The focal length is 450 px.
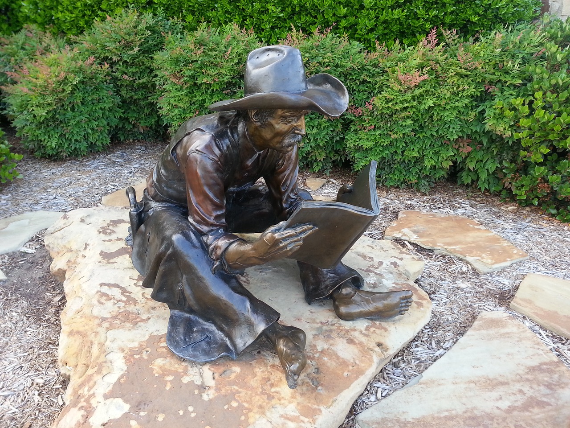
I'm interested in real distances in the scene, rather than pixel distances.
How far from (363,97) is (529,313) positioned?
263 cm

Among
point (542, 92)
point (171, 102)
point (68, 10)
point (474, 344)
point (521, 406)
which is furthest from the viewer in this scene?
point (68, 10)

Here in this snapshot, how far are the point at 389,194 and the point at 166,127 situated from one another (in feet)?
11.8

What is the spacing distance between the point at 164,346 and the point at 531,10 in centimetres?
491

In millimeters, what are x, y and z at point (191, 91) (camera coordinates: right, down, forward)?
(-1054, -1381, 5098)

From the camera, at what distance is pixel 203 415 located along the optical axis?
6.55 ft

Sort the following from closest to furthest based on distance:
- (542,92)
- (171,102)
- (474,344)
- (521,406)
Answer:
(521,406)
(474,344)
(542,92)
(171,102)

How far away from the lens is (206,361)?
2252mm

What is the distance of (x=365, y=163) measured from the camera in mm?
4727

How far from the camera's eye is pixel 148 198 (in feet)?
9.43

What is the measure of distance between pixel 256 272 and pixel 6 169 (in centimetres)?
370

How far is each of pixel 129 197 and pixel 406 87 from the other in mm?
2891

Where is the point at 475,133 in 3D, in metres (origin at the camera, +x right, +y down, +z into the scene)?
(1.86, -0.79, 4.40)

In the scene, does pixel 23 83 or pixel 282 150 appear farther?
pixel 23 83

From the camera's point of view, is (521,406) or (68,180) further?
(68,180)

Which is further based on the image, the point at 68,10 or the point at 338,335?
the point at 68,10

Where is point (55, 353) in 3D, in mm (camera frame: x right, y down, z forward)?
(-1464, 891, 2879)

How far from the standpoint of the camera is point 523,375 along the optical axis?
8.14ft

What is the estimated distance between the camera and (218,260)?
2.24m

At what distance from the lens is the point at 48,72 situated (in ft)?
17.6

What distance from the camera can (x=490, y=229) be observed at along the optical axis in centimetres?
411

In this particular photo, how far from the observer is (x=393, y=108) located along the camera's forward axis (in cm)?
440

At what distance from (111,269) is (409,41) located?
402 cm
